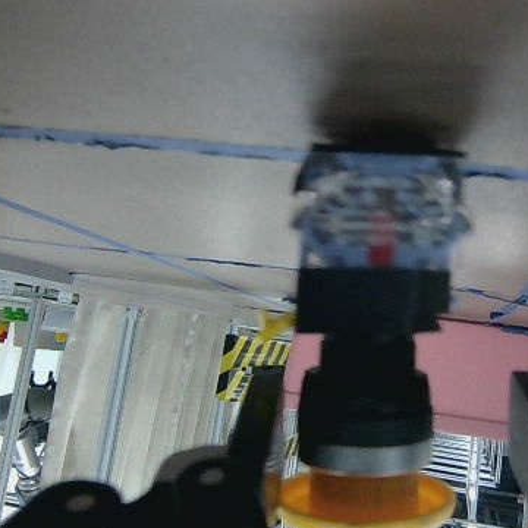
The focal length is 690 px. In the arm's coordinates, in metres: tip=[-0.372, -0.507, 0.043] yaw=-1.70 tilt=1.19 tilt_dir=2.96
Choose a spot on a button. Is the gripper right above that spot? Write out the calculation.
Button: pixel (373, 320)
Spot straight below the gripper: (425, 167)
Offset right in the picture ~ -0.008 m
Offset up in the picture ~ 0.016 m (as if seen from straight overhead; perspective puts the point's pixel below the landing spot)
Picture right, in the arm's axes = (cos(yaw), sin(yaw)) = (cos(-1.70), sin(-1.70)) = (-0.129, -0.992)
Picture up, in the arm's axes = (-sin(yaw), cos(yaw)) = (0.992, -0.129)
Move = offset right * picture right + offset up * picture up = -0.008 * (-0.129, -0.992) + 0.016 * (0.992, -0.129) = (0.017, 0.006) m
New position = tip + move = (-0.372, -0.507) + (0.017, 0.006) = (-0.355, -0.501) m
Length of the move = sqrt(0.017**2 + 0.006**2) = 0.018 m
Lined up (within 0.02 m)? 0.018 < 0.02, so yes
